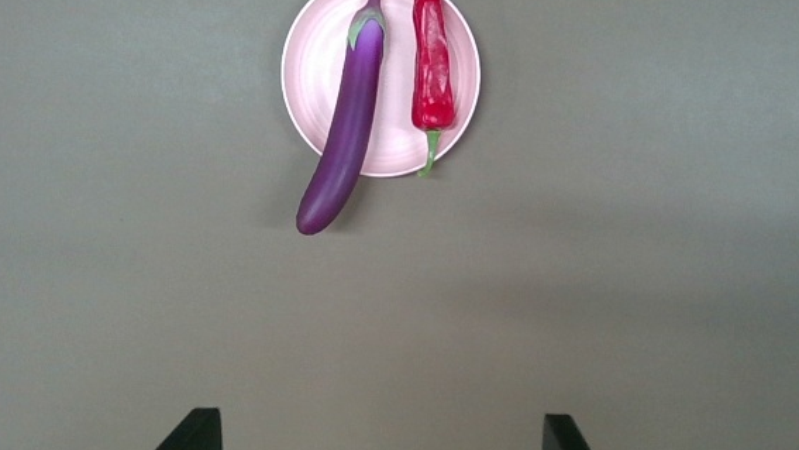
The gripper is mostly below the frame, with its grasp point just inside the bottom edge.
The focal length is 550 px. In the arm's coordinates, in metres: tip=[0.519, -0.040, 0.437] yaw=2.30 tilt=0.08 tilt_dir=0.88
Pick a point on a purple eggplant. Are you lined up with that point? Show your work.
Purple eggplant: pixel (333, 182)
Where the gripper would land: (403, 230)
Error right in the image ≈ -0.064 m
Error up in the image ≈ 0.057 m
Image right, in the arm's axes = (cos(yaw), sin(yaw)) = (cos(2.30), sin(2.30)) = (-0.666, 0.746)
Image up, in the arm's axes = (-sin(yaw), cos(yaw)) = (-0.746, -0.666)
Move = error right × image right + error up × image up = -0.064 × (-0.666, 0.746) + 0.057 × (-0.746, -0.666) = (0.000, -0.086) m
New position = tip + move = (0.519, -0.040) + (0.000, -0.086) = (0.519, -0.126) m
Distance to move = √(0.000² + (-0.086)²) = 0.086 m
Lined up (within 0.02 m)? 0.086 ≥ 0.02, so no
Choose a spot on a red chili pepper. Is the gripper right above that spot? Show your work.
Red chili pepper: pixel (433, 95)
Where the gripper would land: (403, 230)
Error right in the image ≈ 0.033 m
Error up in the image ≈ 0.139 m
Image right, in the arm's axes = (cos(yaw), sin(yaw)) = (cos(2.30), sin(2.30)) = (-0.666, 0.746)
Image up, in the arm's axes = (-sin(yaw), cos(yaw)) = (-0.746, -0.666)
Move = error right × image right + error up × image up = 0.033 × (-0.666, 0.746) + 0.139 × (-0.746, -0.666) = (-0.126, -0.068) m
New position = tip + move = (0.519, -0.040) + (-0.126, -0.068) = (0.393, -0.108) m
Distance to move = √((-0.126)² + (-0.068)²) = 0.143 m
Lined up (within 0.02 m)? 0.143 ≥ 0.02, so no
